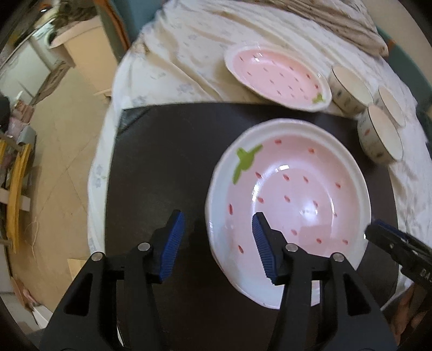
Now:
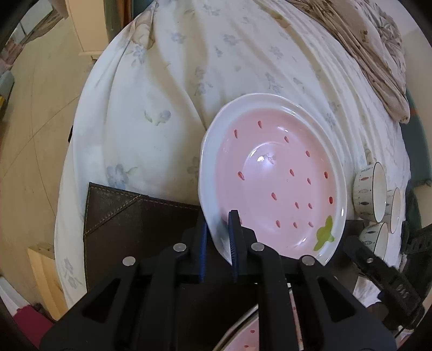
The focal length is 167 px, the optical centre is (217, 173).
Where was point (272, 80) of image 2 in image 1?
[224, 46]
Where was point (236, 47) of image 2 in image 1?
[196, 39]
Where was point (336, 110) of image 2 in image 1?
[286, 47]
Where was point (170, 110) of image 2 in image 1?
[164, 72]
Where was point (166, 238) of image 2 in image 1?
[168, 122]
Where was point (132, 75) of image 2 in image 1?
[140, 65]
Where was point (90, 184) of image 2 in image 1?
[122, 110]
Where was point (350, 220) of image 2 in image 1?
[341, 115]
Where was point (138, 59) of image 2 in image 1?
[142, 58]
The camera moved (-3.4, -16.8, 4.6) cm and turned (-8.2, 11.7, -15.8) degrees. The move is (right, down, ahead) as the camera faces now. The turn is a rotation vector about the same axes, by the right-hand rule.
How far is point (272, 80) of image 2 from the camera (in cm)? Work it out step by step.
Same point in image 1: (224, 46)
Lens distortion: too large to triangulate
Estimated depth ≈ 19.3 cm
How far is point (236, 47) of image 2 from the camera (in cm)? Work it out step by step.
Same point in image 1: (196, 39)
Lens distortion: too large to triangulate
Estimated depth ≈ 17.9 cm
